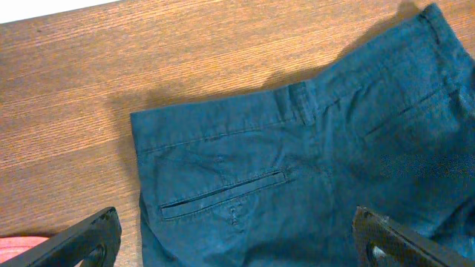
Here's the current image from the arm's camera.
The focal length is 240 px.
Input: How far in front of the tool tip does the fabric near [263, 162] sit along the tool axis, ignoring sideways offset?
Output: About 16.6 cm
Input: Estimate how far the fabric near [263, 162] sits to the left or right of the gripper tips.
Output: Right by 2.9 cm
